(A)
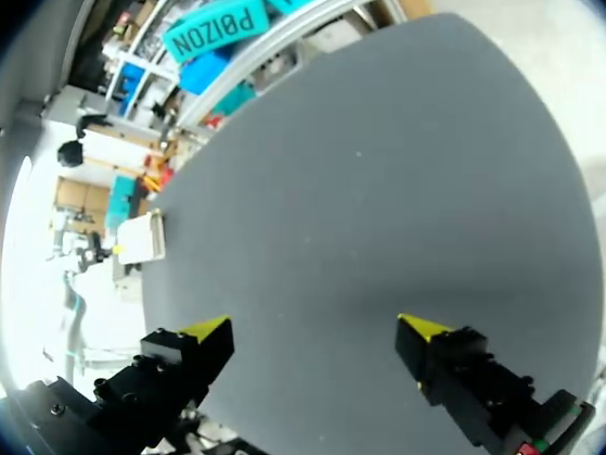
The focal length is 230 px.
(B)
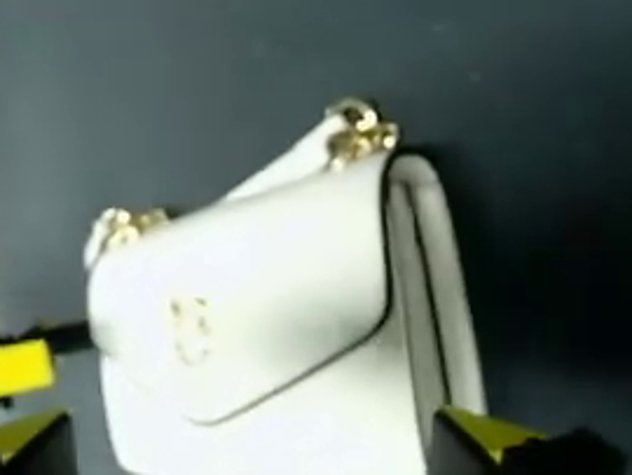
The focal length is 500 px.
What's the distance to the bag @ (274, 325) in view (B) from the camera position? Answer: ~17.0 centimetres.
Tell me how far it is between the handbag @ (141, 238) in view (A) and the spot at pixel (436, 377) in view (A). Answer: ~75.6 centimetres.
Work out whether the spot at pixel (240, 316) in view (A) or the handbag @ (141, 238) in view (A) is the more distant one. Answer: The handbag @ (141, 238) in view (A).
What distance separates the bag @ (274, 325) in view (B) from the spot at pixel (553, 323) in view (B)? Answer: ~10.0 centimetres.
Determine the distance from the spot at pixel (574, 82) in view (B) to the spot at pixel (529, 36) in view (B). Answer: ~2.3 centimetres.
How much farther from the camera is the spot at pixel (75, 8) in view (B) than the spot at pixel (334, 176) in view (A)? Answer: 8.7 centimetres.
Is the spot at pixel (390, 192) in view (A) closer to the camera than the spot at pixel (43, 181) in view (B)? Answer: Yes.
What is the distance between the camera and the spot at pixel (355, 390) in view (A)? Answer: ~20.5 centimetres.
